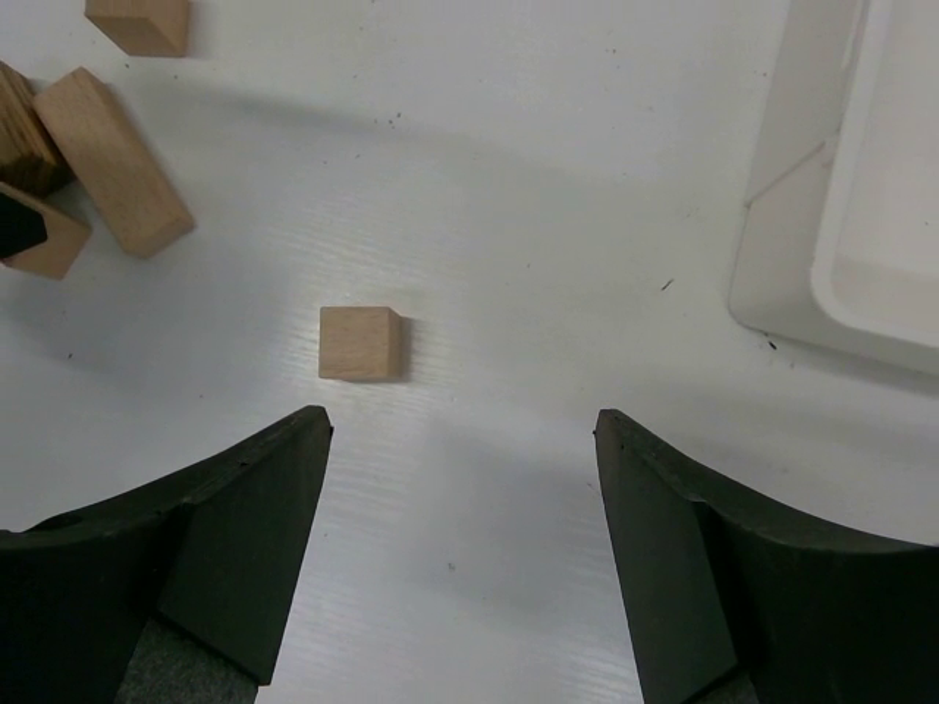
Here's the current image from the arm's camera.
If the small cube seen at <360, 338> tows the long pale block seen at <82, 116> behind it, which way is the pair heading in the image, right or left? right
To place a cup beside the small cube seen at <360, 338> on the side away from the long pale block seen at <82, 116>, should it go right or left of the small cube seen at <360, 338> in the image? right
Which side of the white tray seen at <866, 94> do I nudge, left or right, so it ends up farther from the middle of the image? left
